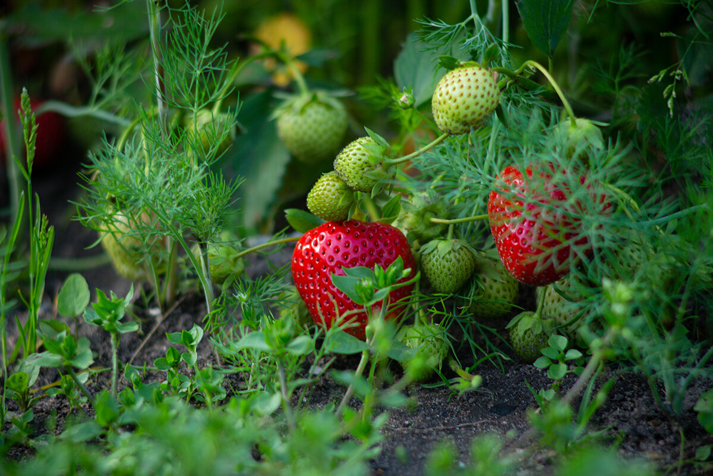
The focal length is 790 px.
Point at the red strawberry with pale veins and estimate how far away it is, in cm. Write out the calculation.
Position in the image: (346, 254)
Opposite edges: (300, 296), (401, 232)
Size in pixels = sqrt((401 - 300)^2 + (296 - 232)^2) = 120 px
Actual size: about 3.8 cm
Distance = focal length * actual size / size in pixels = 790 * 3.8 / 120 = 25.0 cm
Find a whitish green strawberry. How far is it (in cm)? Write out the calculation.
Position in the image: (464, 99)
Opposite edges: (438, 128), (489, 70)
Size in pixels = sqrt((489 - 438)^2 + (128 - 70)^2) = 77 px
Actual size: about 2.2 cm
Distance = focal length * actual size / size in pixels = 790 * 2.2 / 77 = 22.6 cm
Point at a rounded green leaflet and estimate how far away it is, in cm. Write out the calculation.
Position in the image: (73, 296)
Opposite edges: (67, 317), (79, 274)
Size in pixels = sqrt((79 - 67)^2 + (317 - 274)^2) = 45 px
Actual size: about 1.4 cm
Distance = focal length * actual size / size in pixels = 790 * 1.4 / 45 = 24.6 cm
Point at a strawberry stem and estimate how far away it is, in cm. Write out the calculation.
Position in the image: (267, 246)
Opposite edges: (235, 254), (300, 237)
Size in pixels = sqrt((300 - 235)^2 + (254 - 237)^2) = 67 px
Actual size: about 2.2 cm
Distance = focal length * actual size / size in pixels = 790 * 2.2 / 67 = 25.9 cm
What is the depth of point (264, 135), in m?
0.356
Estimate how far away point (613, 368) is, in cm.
24.1
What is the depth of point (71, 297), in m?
0.246
